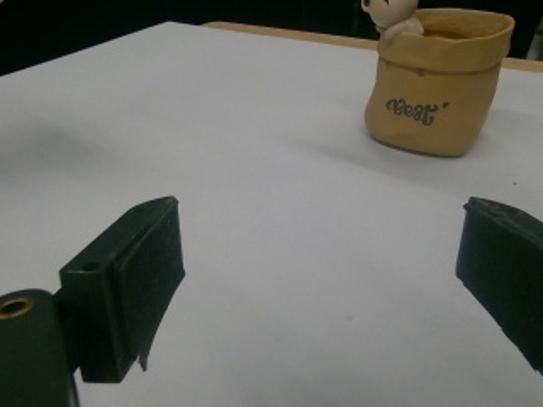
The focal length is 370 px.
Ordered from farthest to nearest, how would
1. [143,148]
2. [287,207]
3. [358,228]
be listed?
[143,148]
[287,207]
[358,228]

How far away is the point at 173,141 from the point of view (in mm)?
304

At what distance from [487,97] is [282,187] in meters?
0.139

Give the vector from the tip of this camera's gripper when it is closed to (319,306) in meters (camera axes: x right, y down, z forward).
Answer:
(0.008, 0.040, 0.055)

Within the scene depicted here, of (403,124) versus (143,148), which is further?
(143,148)

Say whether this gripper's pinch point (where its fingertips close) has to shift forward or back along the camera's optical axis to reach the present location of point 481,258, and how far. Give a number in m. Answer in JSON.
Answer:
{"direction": "back", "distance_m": 0.025}

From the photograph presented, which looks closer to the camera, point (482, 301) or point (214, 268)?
point (482, 301)

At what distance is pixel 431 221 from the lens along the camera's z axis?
199 mm

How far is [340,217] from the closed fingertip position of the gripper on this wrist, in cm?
10.2

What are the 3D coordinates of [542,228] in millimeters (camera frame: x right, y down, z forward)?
(58, 5, 76)

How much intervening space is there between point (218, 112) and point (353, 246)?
0.665 ft

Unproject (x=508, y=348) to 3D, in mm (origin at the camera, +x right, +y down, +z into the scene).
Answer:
(93, 57, 140)

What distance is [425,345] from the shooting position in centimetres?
14.6

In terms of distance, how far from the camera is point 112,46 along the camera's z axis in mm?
546

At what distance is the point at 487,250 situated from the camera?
0.084 metres

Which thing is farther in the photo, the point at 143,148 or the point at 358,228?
the point at 143,148

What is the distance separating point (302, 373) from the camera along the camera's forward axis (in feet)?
0.472

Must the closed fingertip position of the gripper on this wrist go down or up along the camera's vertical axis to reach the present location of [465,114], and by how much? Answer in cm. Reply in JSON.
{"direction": "up", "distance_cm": 6.1}

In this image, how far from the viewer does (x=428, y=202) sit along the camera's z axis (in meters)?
0.211

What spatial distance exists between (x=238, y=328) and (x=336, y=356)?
0.044 meters

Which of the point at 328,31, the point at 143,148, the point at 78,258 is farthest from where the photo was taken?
the point at 328,31

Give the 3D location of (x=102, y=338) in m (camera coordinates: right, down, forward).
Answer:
(-0.030, 0.024, 0.067)

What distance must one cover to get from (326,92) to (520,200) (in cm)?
19.9

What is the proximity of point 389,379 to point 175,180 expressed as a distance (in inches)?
7.26

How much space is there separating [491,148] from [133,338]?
10.14 inches

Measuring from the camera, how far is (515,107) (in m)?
0.287

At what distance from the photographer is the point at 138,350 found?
0.072 m
